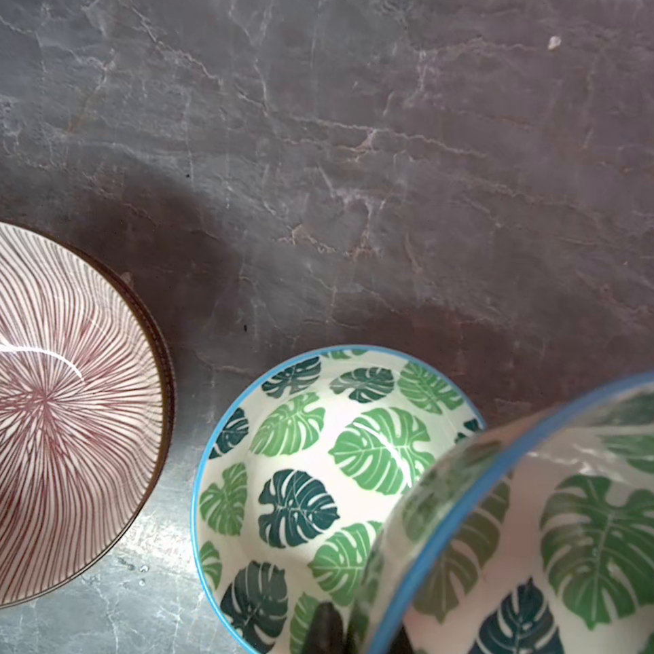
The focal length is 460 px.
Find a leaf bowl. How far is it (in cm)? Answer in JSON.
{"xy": [333, 432], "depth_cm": 21.5}
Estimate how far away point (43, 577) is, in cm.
14.9
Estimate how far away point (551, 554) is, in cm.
13.4
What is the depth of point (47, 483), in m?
0.181
